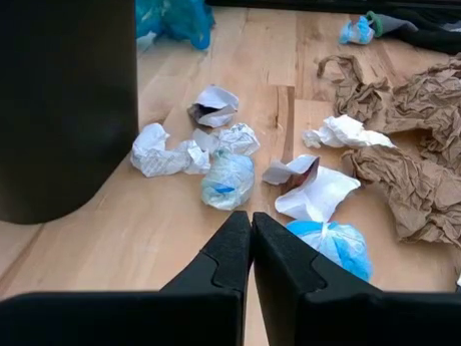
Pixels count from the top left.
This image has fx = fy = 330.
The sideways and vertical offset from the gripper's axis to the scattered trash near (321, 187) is 6.3 cm right and 4.1 cm down.
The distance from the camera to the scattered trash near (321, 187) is 25.1 cm.
